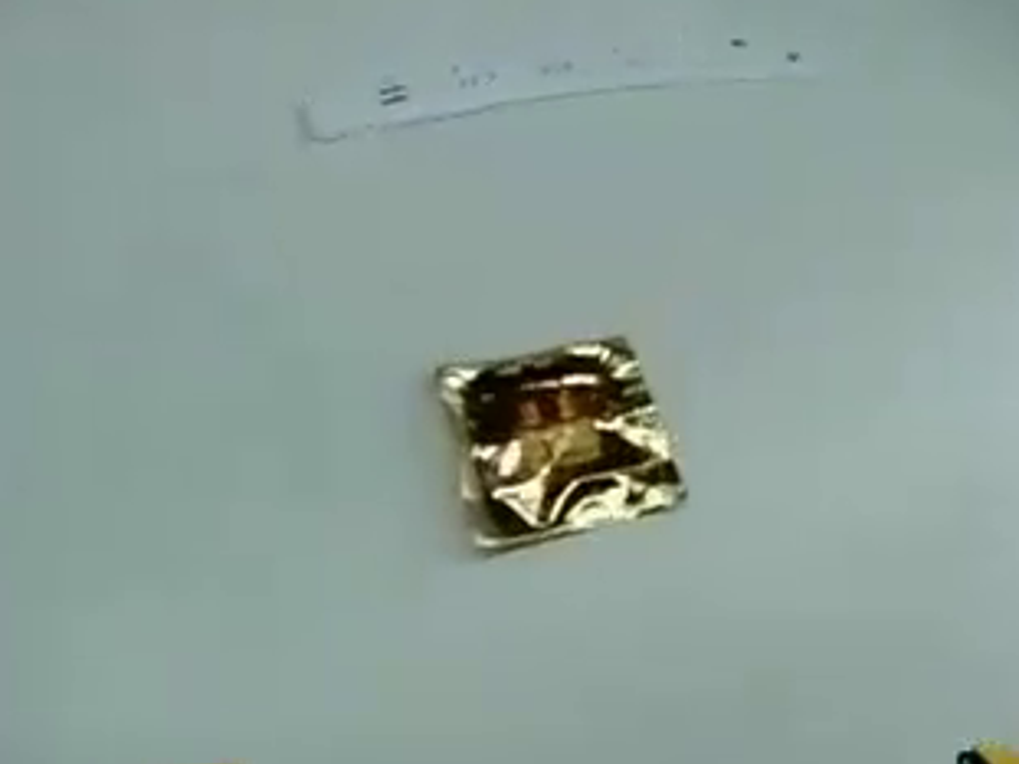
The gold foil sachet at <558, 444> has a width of 2.4 in.
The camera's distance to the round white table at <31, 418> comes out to 7.4 in.
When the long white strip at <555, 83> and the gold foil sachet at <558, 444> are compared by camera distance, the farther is the long white strip.
